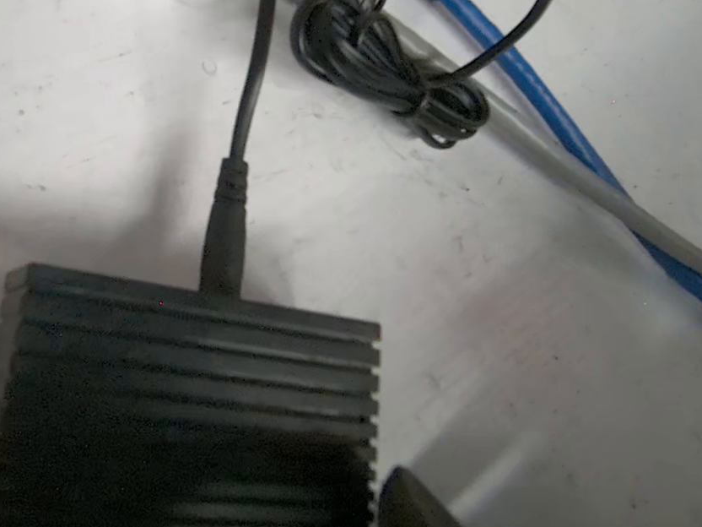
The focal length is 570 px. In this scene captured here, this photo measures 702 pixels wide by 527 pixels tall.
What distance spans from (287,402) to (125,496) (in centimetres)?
3.0

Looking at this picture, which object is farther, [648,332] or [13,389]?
[648,332]

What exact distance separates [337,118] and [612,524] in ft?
0.42

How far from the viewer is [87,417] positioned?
0.08 metres

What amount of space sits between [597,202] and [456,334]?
2.41 inches

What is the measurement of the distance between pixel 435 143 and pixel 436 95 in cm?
1.7

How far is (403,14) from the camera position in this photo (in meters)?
0.17

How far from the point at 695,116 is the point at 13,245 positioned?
257 millimetres

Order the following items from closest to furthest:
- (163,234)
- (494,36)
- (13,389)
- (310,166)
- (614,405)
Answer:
1. (13,389)
2. (163,234)
3. (310,166)
4. (494,36)
5. (614,405)

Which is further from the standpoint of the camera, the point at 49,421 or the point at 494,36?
the point at 494,36

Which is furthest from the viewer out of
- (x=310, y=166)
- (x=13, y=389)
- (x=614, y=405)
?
(x=614, y=405)

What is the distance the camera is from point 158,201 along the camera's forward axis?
11.5cm

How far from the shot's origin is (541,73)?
20.8 centimetres

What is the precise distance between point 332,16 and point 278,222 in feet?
0.15

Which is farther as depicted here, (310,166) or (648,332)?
(648,332)

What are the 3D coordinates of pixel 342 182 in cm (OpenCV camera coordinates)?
(-0.3, -1.9, 14.9)

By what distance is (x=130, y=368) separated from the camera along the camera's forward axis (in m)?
0.08

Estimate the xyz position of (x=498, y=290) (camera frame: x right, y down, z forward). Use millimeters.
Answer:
(37, 5, 180)

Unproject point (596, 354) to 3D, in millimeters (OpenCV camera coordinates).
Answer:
(67, 22, 204)

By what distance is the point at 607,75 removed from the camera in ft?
0.76

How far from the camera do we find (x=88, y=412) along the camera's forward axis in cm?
8.0

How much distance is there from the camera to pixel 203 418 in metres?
0.09

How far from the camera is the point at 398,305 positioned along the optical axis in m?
0.16
